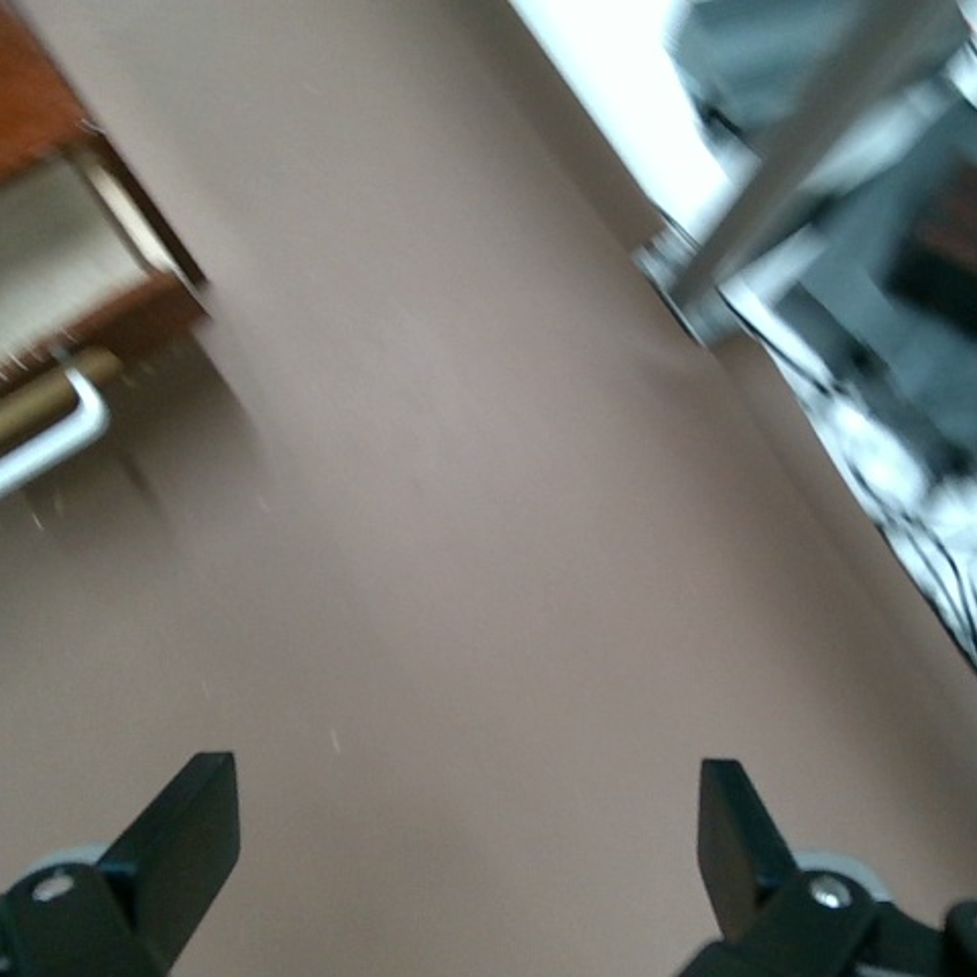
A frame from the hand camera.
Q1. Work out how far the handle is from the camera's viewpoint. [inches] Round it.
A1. 18

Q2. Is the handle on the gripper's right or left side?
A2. left

